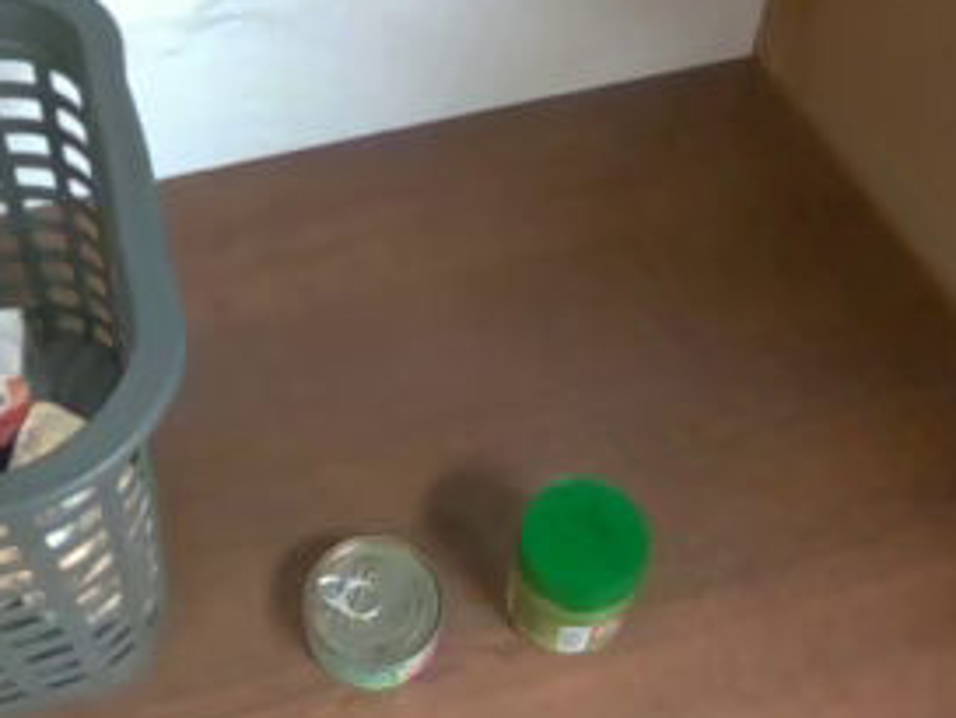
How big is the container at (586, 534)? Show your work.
True size ≈ 9.6 cm
Edge pixels: (562, 653), (598, 481)
Size in the image = √((598 - 562)² + (653 - 481)²) = 176 px
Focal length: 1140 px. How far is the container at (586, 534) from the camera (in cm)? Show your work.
Depth = focal length × true size / size in the image = 1140 × 9.6 / 176 = 62.2 cm
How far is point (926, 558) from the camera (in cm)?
66.1
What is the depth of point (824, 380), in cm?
74.1
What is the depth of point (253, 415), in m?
0.720
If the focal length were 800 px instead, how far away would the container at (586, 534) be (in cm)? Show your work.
Depth = focal length × true size / size in the image = 800 × 9.6 / 176 = 43.6 cm
